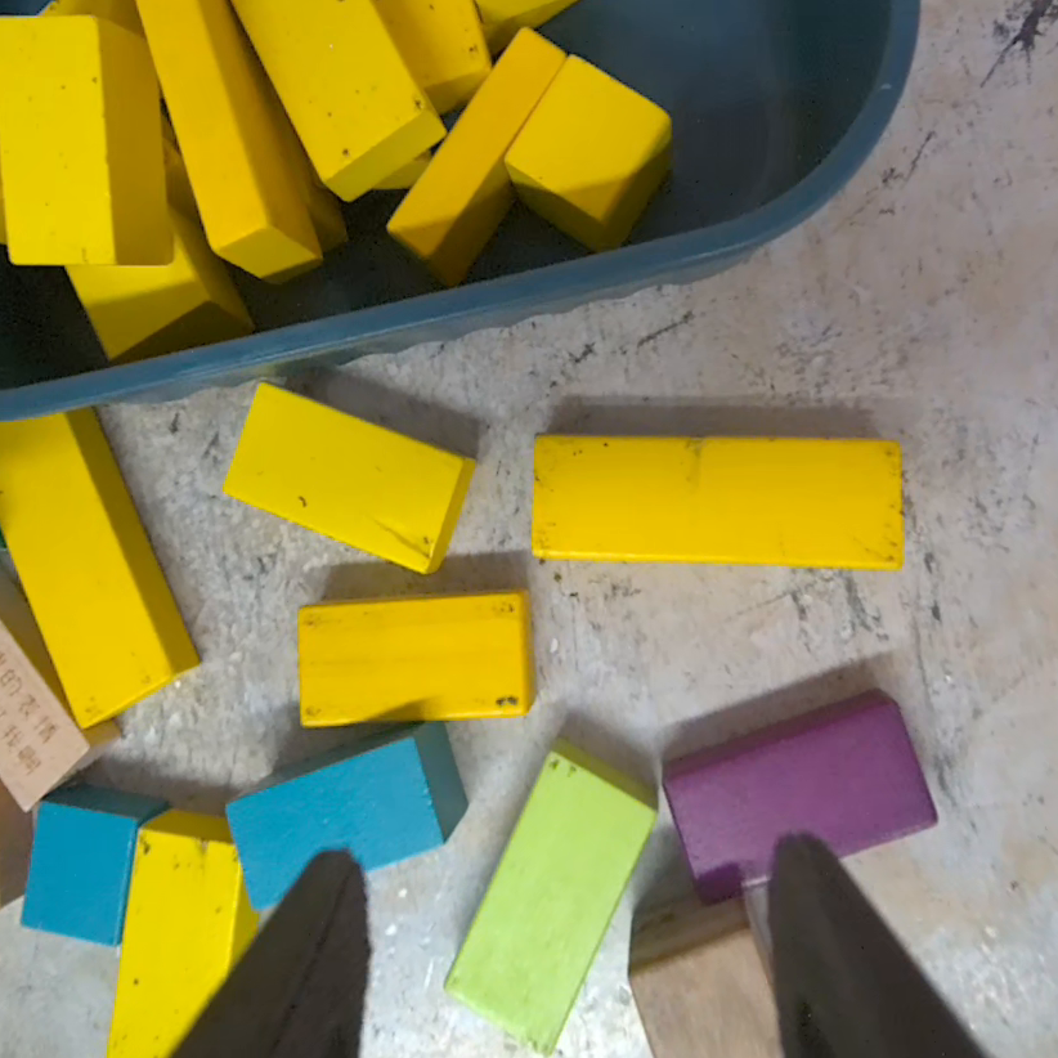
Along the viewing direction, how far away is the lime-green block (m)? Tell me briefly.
It's roughly 0.210m from the lens.
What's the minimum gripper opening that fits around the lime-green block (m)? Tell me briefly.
Something like 0.030m.
